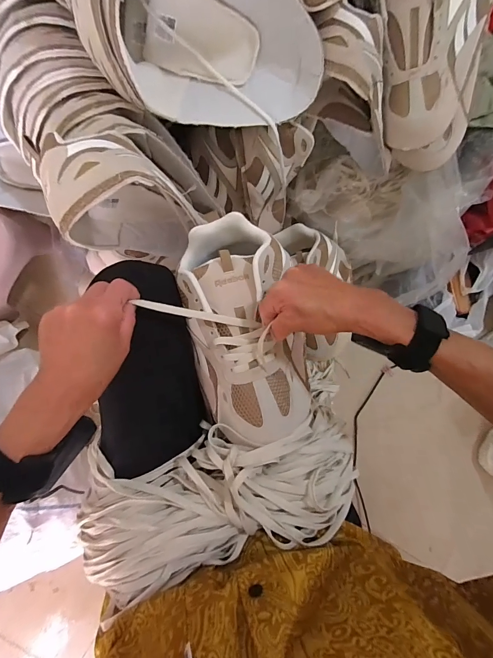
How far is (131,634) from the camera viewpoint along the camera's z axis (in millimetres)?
289

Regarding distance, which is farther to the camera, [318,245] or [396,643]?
[318,245]

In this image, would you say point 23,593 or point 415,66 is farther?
point 23,593

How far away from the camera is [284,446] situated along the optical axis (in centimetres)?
34.8

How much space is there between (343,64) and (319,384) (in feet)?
1.596

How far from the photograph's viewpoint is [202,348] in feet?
1.194

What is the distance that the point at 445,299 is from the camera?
2.162 feet

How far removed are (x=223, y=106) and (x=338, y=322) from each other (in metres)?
0.325

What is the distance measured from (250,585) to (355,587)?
0.289 ft

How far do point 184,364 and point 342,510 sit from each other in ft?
0.798

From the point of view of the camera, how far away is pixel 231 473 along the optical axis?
32.3 cm

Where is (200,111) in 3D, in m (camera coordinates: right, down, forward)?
(-0.057, -0.271, 0.410)

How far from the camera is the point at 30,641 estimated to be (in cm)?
66.8

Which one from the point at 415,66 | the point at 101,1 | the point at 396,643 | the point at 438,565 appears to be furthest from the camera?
the point at 438,565

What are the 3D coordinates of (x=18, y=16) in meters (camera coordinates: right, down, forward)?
(-0.281, -0.386, 0.406)

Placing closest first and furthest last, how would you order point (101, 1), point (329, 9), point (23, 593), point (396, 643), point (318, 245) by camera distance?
point (396, 643), point (101, 1), point (329, 9), point (318, 245), point (23, 593)

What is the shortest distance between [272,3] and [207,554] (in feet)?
1.993

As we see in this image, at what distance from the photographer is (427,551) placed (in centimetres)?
78.1

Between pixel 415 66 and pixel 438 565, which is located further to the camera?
pixel 438 565

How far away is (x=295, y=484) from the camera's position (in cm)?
33.6

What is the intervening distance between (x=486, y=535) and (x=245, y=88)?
3.288ft

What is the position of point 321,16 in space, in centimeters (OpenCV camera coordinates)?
(9.2, -38.2, 40.2)

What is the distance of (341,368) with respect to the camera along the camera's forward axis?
0.757 m
